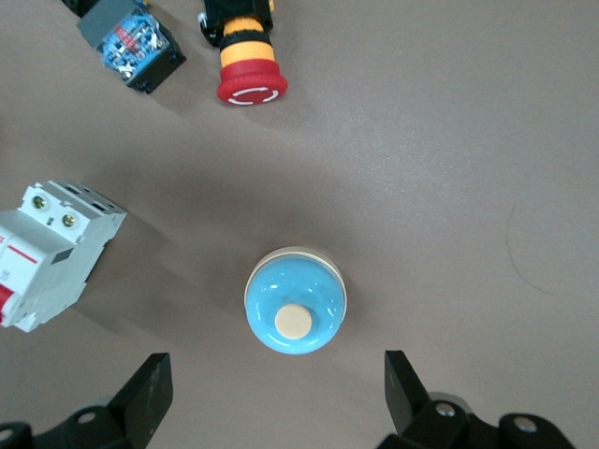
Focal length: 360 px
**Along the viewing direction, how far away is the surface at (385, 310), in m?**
Approx. 0.234m

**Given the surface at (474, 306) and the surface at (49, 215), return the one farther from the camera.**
The surface at (474, 306)

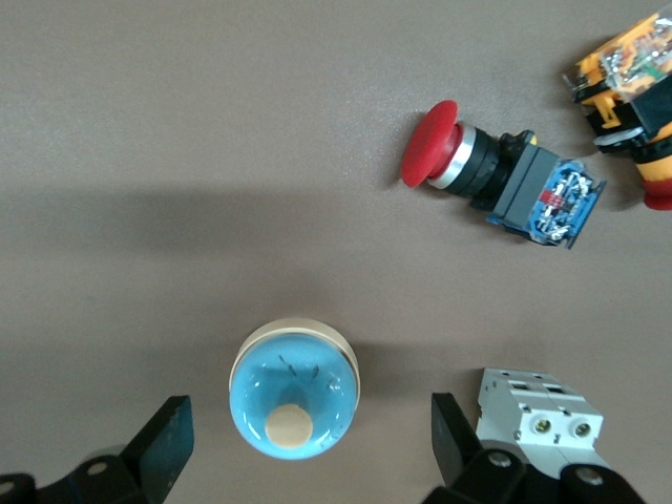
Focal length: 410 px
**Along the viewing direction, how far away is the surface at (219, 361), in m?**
Approx. 0.205m

